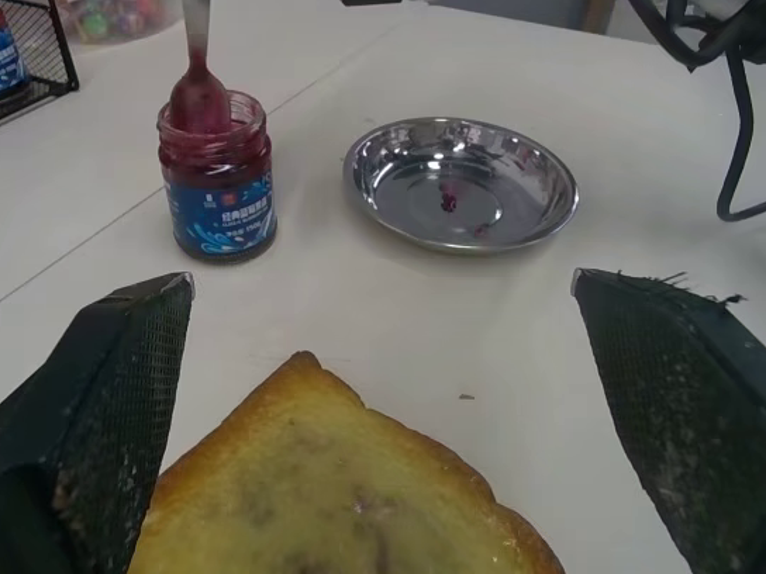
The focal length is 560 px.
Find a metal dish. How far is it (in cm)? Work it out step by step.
Pixel: (462, 185)
Endpoints: (344, 174), (578, 197)
Apparent size = sqrt((578 - 344)^2 + (197 - 174)^2) = 235 px
Real size: about 13.9 cm
Distance = focal length * real size / apparent size = 560 * 13.9 / 235 = 33.1 cm
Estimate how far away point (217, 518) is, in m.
0.186
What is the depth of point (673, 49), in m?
0.231
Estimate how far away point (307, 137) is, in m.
0.421
